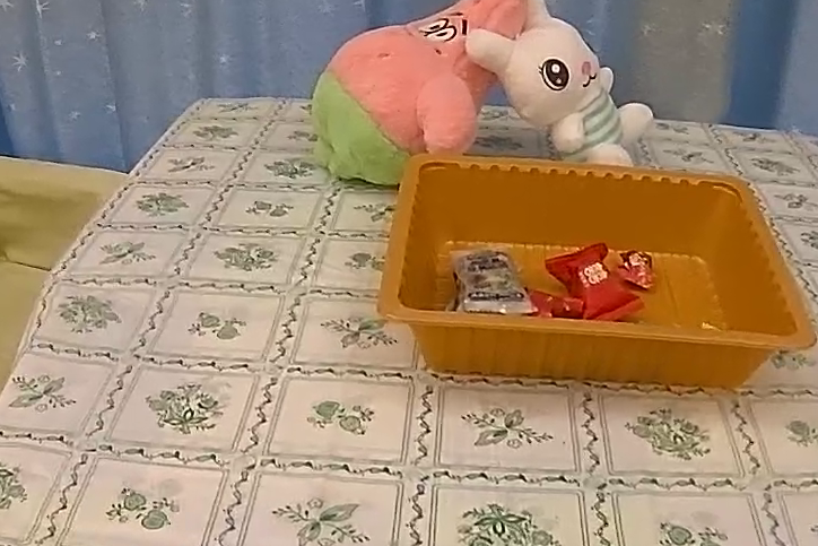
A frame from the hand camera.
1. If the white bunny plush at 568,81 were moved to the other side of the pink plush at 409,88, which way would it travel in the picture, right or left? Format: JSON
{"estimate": "left"}
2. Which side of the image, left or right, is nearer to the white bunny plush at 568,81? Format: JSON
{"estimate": "right"}
